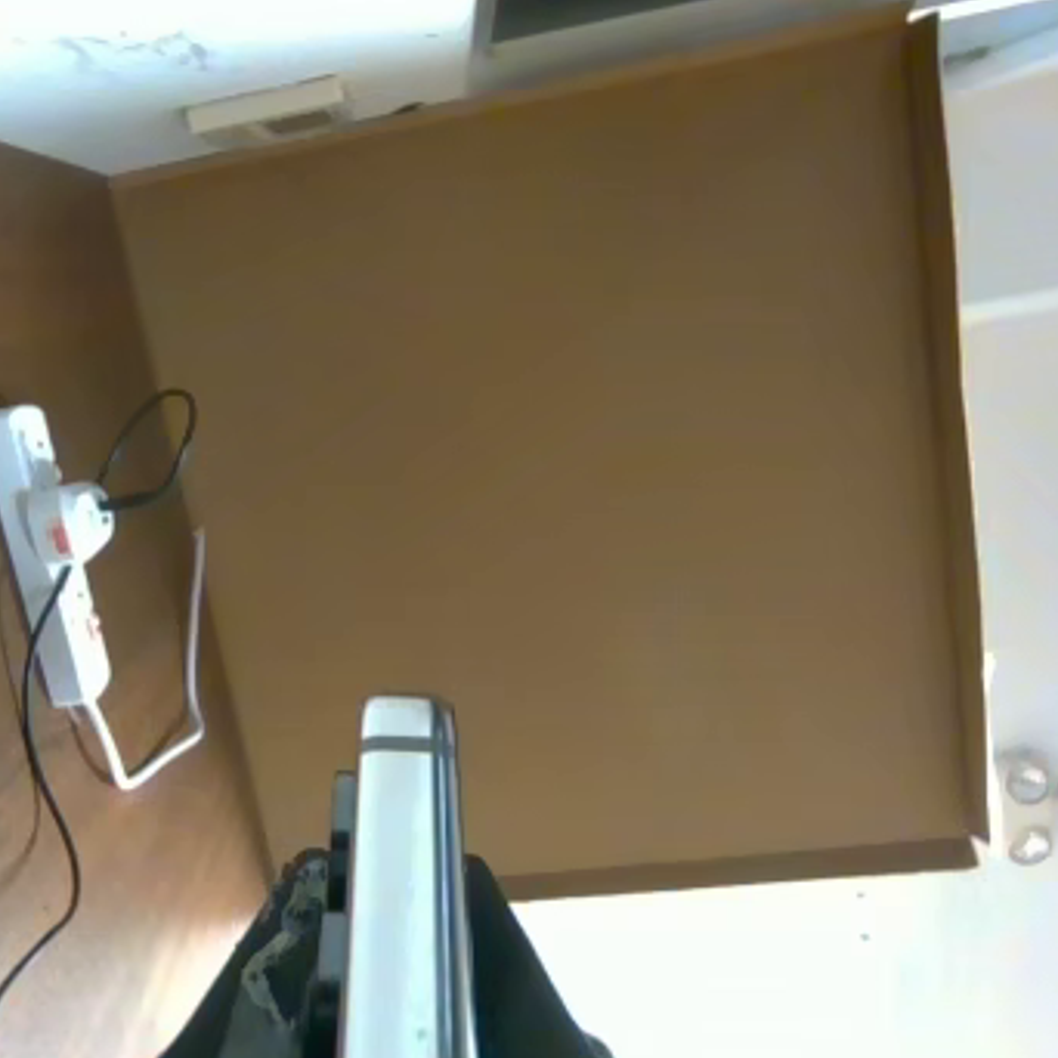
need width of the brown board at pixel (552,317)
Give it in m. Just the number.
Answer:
0.763
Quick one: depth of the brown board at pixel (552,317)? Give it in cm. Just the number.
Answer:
97.8
